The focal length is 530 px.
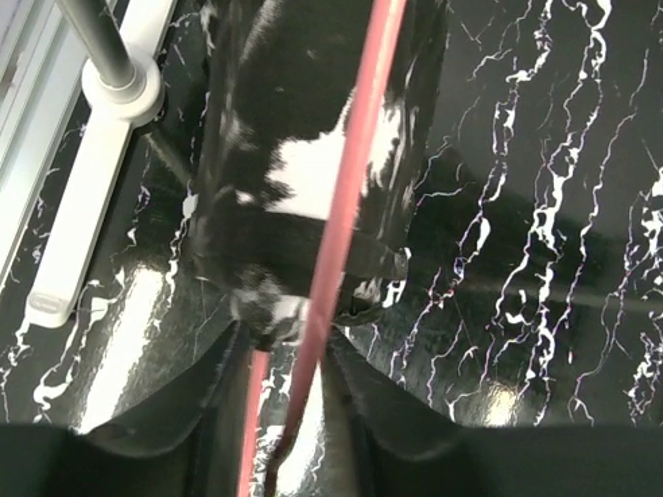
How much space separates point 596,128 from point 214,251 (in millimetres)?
427

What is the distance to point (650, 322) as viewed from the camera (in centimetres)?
48.1

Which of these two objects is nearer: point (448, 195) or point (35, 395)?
point (35, 395)

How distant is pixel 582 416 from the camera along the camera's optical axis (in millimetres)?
466

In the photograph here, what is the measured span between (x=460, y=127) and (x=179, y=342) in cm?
29.2

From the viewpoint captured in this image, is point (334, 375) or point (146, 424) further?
point (334, 375)

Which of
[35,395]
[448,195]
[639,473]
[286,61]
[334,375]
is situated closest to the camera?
[639,473]

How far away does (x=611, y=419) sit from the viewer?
471 mm

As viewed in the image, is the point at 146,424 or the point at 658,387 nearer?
the point at 146,424

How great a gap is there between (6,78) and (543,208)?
1.507 ft

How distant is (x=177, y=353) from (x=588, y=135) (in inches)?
15.60

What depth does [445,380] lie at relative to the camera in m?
0.444

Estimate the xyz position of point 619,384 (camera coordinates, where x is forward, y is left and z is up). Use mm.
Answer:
(473, -252, -120)

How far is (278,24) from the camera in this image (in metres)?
0.156

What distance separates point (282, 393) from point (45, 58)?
33.0 cm

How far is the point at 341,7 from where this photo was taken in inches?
6.11

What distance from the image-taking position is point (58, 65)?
0.403 m

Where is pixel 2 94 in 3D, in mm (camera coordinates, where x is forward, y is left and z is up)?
(404, 264, 124)

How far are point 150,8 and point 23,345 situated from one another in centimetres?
27.4

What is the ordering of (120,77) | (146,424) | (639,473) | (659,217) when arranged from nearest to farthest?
(639,473), (146,424), (120,77), (659,217)

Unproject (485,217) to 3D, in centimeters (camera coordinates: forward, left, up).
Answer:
(45.5, -13.0, 2.6)

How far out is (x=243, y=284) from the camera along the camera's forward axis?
162 mm

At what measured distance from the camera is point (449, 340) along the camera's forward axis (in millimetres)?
446
